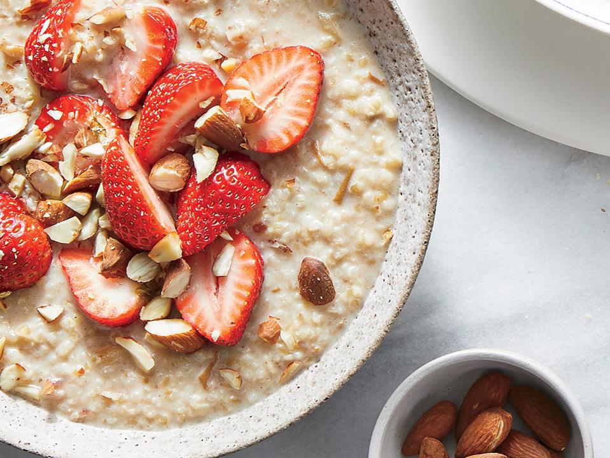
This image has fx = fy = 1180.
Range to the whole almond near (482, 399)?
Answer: roughly 13.3 inches
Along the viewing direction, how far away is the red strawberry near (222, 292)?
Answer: roughly 12.5 inches
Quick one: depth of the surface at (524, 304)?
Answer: roughly 13.8 inches
